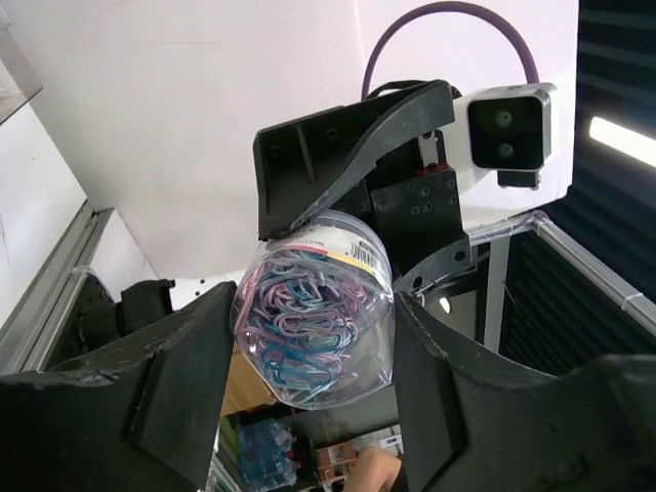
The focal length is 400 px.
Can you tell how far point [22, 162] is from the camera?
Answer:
I'd say 0.562 meters.
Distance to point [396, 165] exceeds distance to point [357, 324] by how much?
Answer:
0.105 meters farther.
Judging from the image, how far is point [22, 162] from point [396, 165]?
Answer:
About 0.578 meters, straight-line.
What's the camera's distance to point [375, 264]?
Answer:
0.143 meters.
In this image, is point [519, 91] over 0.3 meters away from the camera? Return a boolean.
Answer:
False
